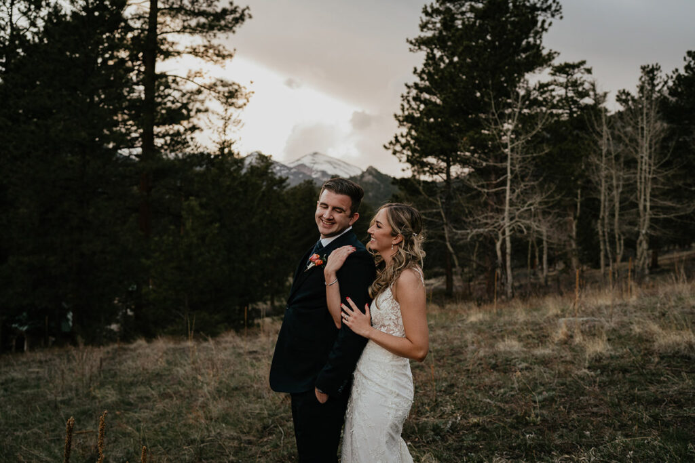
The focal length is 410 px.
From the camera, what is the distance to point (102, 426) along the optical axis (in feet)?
3.27

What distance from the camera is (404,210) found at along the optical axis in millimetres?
2303

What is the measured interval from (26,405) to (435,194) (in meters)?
16.4

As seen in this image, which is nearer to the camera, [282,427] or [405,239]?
[405,239]

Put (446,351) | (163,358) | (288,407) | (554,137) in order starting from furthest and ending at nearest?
(554,137)
(163,358)
(446,351)
(288,407)

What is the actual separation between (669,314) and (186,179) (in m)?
11.7

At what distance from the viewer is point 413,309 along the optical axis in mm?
2059

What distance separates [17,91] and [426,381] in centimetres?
1080

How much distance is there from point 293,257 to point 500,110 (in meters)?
8.57

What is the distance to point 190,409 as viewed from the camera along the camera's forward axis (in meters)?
4.92

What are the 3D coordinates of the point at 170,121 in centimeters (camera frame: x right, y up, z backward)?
(-527, 328, -1228)

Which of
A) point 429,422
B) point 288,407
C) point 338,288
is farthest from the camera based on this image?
point 288,407

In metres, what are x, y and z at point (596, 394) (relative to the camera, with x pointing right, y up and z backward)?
(2.45, -1.61, -4.04)

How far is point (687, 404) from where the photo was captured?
358 centimetres

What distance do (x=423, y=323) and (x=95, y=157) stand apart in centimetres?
1043

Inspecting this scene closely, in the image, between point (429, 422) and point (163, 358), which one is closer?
point (429, 422)

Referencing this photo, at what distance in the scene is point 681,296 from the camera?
729 centimetres

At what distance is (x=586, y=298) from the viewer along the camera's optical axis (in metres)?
9.03

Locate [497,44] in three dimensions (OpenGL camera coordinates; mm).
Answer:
(5410, 6741, -14820)

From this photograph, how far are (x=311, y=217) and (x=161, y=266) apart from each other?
15225 mm

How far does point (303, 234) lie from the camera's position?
82.1 feet

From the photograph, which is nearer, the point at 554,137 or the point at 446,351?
the point at 446,351

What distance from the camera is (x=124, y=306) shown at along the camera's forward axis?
36.4 ft
